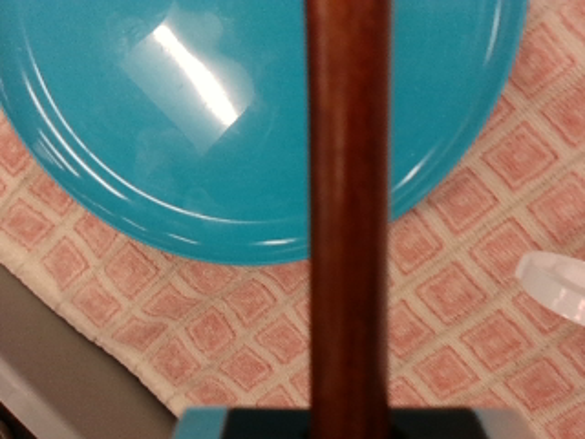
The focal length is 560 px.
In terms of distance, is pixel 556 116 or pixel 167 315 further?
pixel 167 315

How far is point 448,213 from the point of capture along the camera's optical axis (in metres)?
0.186

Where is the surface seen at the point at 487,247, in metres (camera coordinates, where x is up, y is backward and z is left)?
(-0.010, -0.182, -0.060)

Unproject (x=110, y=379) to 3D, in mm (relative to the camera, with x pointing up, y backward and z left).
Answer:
(-69, -240, 81)

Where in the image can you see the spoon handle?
[344, 202]

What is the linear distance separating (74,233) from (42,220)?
0.013 metres

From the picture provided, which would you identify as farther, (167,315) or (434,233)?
(167,315)

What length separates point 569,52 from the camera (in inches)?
6.64

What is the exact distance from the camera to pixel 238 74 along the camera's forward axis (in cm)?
18.5

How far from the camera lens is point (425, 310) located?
19.4 centimetres

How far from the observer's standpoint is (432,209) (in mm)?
188

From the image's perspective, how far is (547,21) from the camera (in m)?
0.168

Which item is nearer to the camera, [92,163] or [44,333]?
[92,163]

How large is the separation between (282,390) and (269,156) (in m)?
0.097

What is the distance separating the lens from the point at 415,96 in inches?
6.91

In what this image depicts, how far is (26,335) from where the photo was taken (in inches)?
8.78

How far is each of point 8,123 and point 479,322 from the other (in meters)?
0.189

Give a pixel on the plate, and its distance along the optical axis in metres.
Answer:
[220,110], 0.189 metres

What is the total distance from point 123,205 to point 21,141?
52 millimetres
